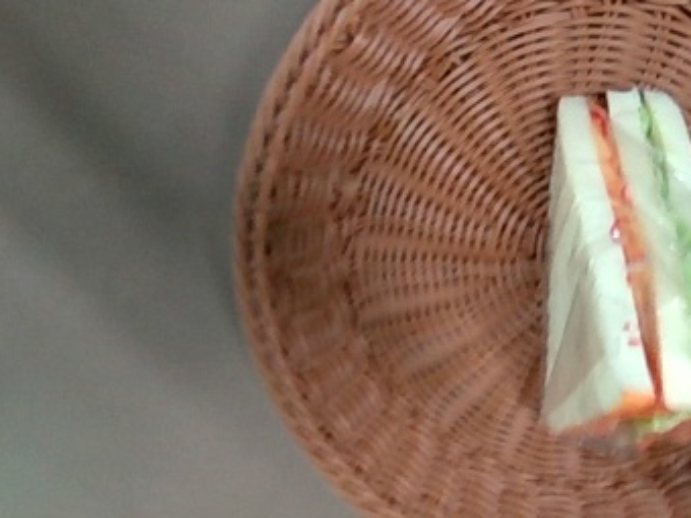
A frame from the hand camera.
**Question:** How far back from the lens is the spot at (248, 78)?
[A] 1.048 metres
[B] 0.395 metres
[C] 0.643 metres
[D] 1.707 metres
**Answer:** B

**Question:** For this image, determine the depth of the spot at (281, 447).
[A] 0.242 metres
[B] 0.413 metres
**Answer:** B

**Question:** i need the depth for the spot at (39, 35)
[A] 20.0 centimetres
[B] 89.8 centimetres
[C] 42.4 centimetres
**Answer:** C

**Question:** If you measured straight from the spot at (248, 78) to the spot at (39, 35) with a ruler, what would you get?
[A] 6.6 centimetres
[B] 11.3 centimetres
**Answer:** B

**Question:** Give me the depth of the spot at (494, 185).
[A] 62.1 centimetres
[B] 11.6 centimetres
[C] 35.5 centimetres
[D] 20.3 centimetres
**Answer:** C

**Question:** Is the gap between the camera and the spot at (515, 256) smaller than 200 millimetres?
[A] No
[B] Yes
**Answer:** A

